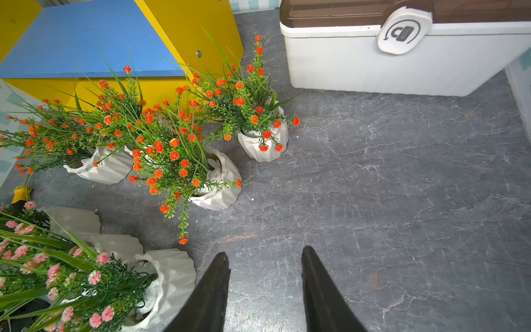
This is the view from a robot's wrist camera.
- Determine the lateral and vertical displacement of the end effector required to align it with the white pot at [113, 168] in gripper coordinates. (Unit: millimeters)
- In gripper coordinates, pointing the fingers straight at the white pot at [113, 168] calls for a shift of 306 mm left and 97 mm down.
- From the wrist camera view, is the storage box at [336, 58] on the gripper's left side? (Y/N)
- N
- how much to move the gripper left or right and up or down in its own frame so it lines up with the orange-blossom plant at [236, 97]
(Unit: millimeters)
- It's 32 mm left and 50 mm up.
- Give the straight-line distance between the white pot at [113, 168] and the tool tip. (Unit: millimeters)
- Around 419 mm, I'd say.
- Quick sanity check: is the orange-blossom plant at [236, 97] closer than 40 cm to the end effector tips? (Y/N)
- Y
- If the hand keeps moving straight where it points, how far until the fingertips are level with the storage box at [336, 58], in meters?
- Approx. 0.282 m.
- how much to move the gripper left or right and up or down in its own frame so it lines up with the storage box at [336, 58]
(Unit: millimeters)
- Move the gripper 121 mm right and 92 mm up.
